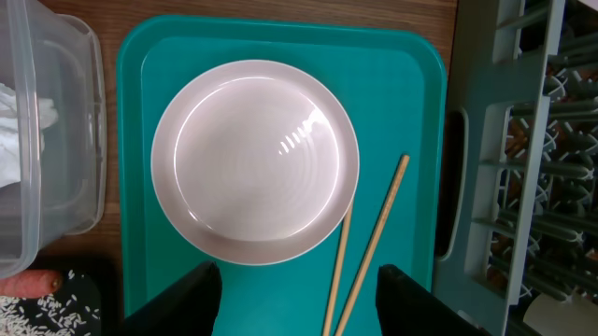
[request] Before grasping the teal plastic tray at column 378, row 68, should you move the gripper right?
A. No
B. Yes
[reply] B. Yes
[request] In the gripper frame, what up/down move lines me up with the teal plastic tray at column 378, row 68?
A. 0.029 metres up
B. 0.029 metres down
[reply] A. 0.029 metres up
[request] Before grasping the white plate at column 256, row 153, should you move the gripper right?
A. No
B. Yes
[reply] A. No
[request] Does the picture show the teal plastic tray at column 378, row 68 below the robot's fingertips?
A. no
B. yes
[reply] A. no
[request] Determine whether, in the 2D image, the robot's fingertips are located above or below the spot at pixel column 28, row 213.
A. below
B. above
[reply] A. below
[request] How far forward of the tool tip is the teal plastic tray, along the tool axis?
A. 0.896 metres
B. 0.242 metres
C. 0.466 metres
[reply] B. 0.242 metres
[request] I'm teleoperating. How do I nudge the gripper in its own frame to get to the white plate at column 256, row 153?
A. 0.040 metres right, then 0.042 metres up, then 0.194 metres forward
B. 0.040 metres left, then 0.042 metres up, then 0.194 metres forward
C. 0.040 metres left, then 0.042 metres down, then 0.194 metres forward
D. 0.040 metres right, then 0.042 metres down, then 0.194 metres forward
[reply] C. 0.040 metres left, then 0.042 metres down, then 0.194 metres forward
